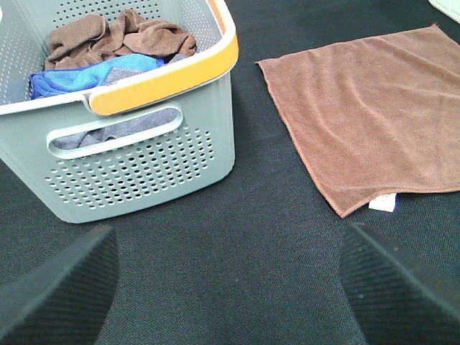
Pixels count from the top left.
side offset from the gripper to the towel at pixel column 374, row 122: right by 208mm
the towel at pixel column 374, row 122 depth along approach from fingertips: 378mm
